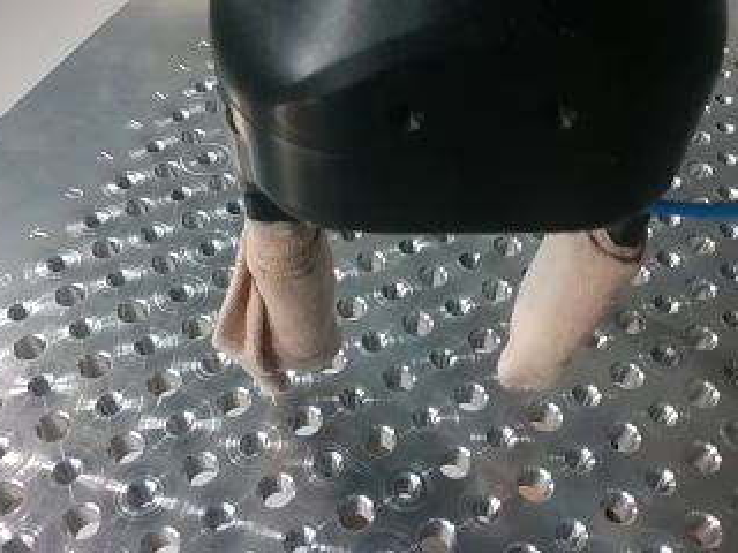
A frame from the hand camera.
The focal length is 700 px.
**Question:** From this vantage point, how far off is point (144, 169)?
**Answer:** 24.9 cm

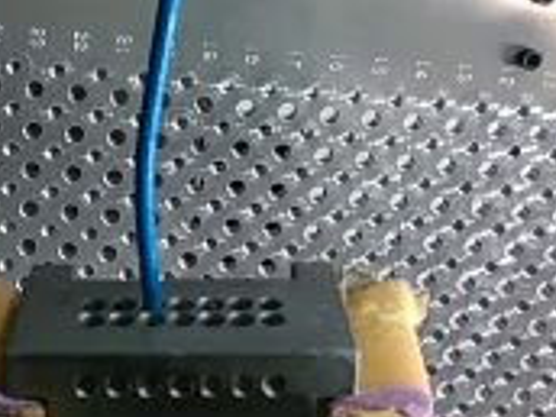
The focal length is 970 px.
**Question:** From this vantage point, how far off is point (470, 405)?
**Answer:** 52.7 cm

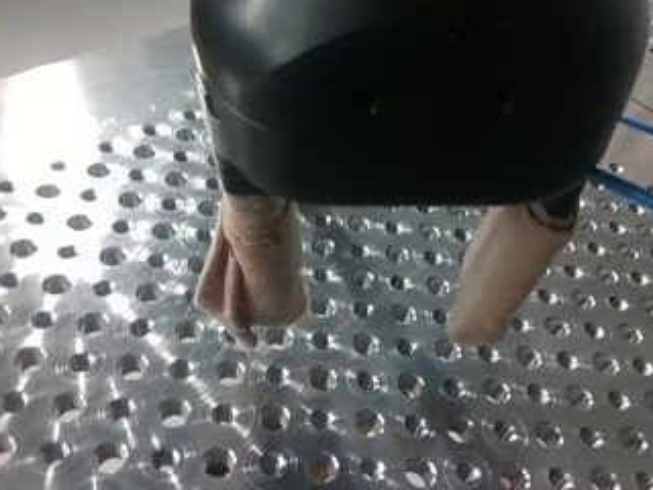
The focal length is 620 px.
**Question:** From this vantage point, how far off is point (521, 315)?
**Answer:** 22.2 cm

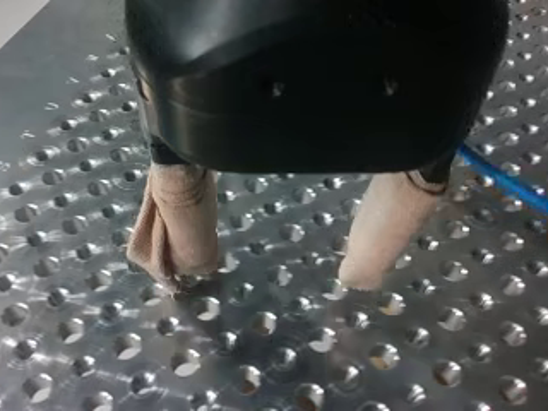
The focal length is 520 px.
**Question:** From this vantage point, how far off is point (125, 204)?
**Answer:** 20.5 cm

